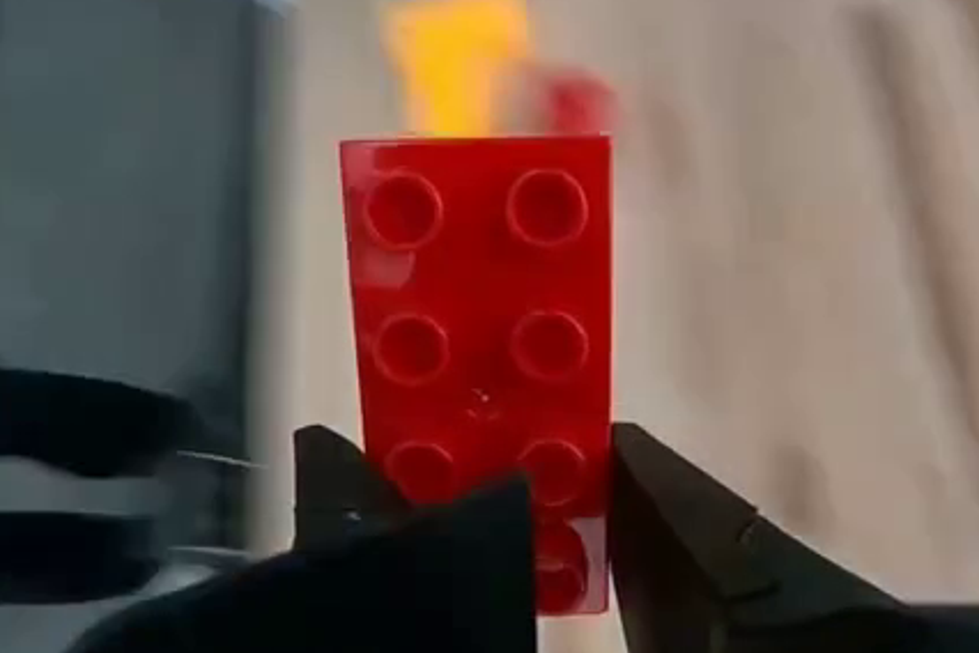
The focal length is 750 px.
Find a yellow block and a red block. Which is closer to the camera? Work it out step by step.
Yellow block: at (463, 26), depth ≈ 40.2 cm
Red block: at (476, 212), depth ≈ 9.3 cm
Comparison: 9.3 < 40.2
Closer to the camera: red block
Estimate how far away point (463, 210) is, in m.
0.09
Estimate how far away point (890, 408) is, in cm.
30.7
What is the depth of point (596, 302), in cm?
9.5
